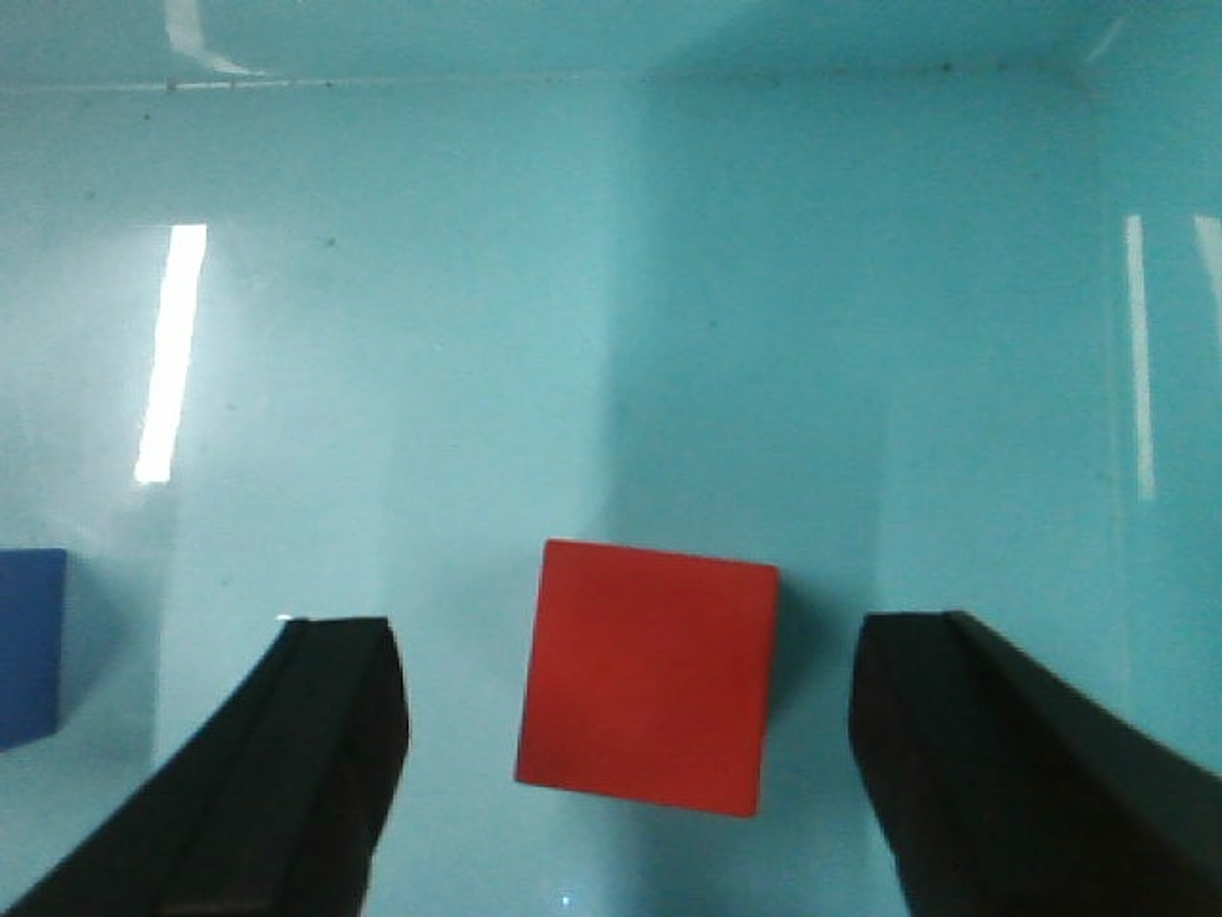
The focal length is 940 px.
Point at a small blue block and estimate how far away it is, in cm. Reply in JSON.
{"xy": [29, 646], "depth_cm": 17.4}
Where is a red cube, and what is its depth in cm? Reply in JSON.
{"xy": [648, 679], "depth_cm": 13.8}
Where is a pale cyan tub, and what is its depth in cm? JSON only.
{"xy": [573, 287], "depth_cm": 18.3}
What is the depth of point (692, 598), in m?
0.140
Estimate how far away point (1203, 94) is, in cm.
14.6
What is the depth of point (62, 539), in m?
0.185
